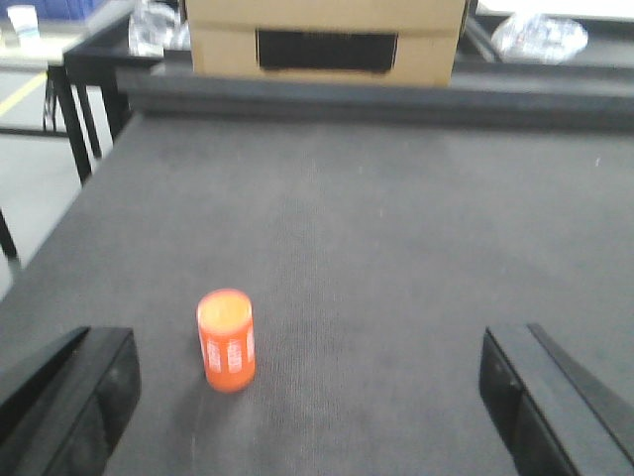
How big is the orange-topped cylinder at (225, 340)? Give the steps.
Physical size ≈ 9.2 cm
Edges: (223, 290), (229, 392)
Size in the image = sqrt((229 - 223)^2 + (392 - 290)^2) = 102 px
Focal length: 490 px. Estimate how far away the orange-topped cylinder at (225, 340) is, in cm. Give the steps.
Depth = focal length * physical size / size in the image = 490 * 9.2 / 102 = 44.2 cm
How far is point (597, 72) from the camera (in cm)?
108.8
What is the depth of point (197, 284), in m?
0.549
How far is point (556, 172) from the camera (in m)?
0.786
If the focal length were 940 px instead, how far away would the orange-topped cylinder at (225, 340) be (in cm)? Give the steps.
Depth = focal length * physical size / size in the image = 940 * 9.2 / 102 = 84.8 cm
